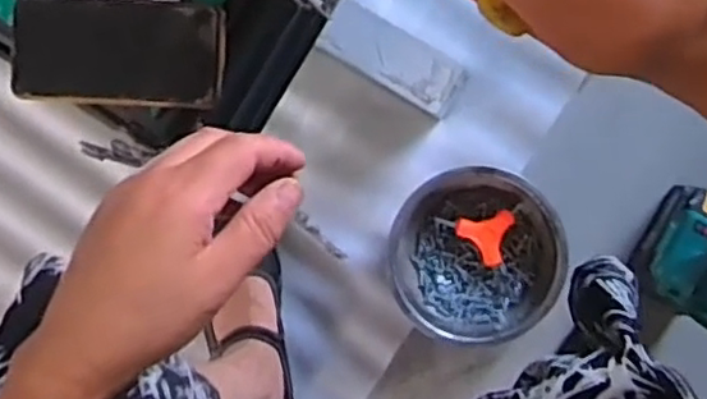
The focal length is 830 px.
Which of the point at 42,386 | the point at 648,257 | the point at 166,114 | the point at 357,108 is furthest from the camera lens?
the point at 357,108

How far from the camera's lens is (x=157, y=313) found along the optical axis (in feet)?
1.18

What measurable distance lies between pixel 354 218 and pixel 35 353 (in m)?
0.56

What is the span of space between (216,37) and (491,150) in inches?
14.64

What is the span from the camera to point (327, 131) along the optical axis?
905 mm

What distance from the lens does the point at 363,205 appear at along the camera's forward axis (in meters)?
0.90

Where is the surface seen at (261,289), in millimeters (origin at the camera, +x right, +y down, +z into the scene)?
(-95, 94, 884)

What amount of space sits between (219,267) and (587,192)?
1.957 ft

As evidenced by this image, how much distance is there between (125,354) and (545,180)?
0.61m

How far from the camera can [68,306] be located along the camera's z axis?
367 mm

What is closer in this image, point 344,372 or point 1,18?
point 1,18

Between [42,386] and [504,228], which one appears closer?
[42,386]

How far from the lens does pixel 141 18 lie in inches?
24.43

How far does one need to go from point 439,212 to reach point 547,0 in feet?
2.26

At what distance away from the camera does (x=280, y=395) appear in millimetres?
854

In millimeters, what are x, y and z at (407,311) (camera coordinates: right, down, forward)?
(55, 114, 851)

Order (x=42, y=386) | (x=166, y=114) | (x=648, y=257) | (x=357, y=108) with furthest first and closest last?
(x=357, y=108) → (x=648, y=257) → (x=166, y=114) → (x=42, y=386)

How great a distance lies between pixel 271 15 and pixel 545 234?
378mm

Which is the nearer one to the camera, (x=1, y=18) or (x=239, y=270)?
(x=239, y=270)

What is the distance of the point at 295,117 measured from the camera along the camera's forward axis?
90.6 centimetres

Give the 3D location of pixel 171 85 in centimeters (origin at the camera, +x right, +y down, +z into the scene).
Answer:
(-13.2, -8.4, 62.0)

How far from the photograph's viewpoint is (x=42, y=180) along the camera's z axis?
978 millimetres

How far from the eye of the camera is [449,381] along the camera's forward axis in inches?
36.24
